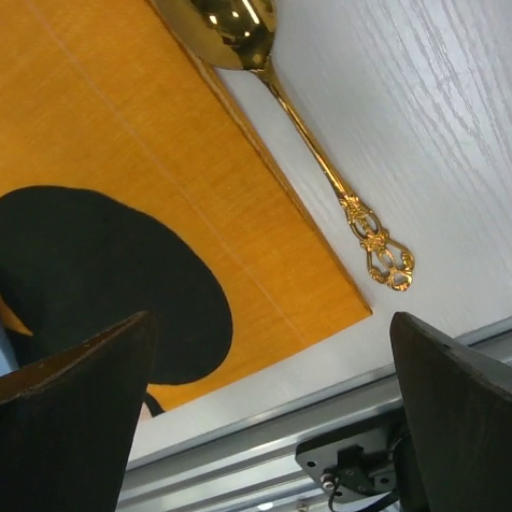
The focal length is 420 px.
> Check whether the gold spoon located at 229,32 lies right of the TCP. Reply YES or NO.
NO.
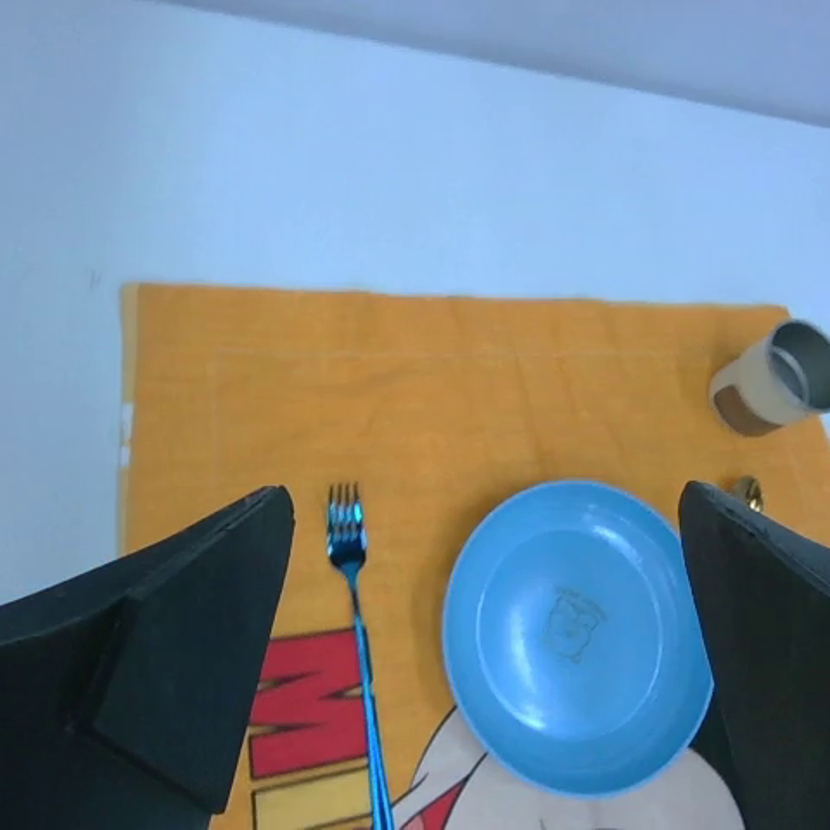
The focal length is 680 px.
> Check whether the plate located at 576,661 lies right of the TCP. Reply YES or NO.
YES.
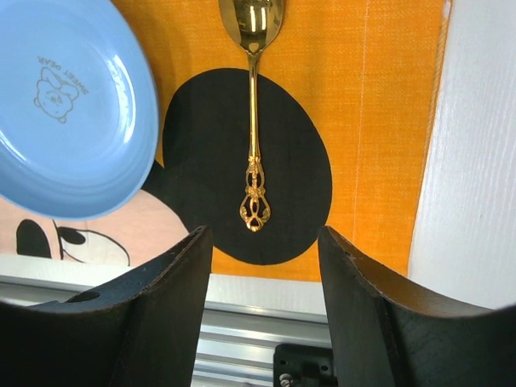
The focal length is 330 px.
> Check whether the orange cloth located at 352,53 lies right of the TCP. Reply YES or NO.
YES.
